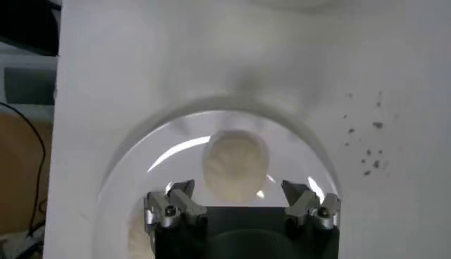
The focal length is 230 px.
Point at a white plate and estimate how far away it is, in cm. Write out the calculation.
Position in the image: (162, 162)
Edge pixels: (98, 204), (304, 142)
Size in pixels = sqrt((304 - 98)^2 + (204 - 142)^2) = 215 px
Physical size: about 26.8 cm
Depth = focal length * physical size / size in pixels = 230 * 26.8 / 215 = 28.7 cm
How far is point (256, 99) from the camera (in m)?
0.320
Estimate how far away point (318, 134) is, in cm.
32.5
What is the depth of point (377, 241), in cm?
32.7
